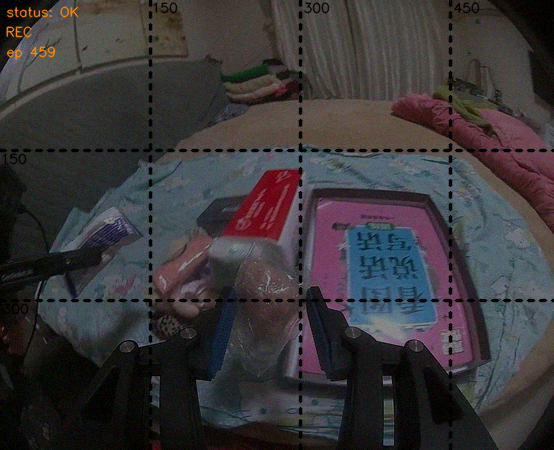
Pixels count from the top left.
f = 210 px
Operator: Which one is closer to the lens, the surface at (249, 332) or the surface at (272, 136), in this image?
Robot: The surface at (249, 332)
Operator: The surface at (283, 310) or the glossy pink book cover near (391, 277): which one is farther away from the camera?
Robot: The glossy pink book cover near (391, 277)
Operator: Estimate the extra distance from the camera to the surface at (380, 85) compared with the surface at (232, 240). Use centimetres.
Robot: About 173.5 centimetres
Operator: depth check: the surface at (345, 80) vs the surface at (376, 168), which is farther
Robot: The surface at (345, 80)
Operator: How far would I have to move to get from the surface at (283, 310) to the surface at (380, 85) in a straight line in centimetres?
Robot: About 300.7 centimetres
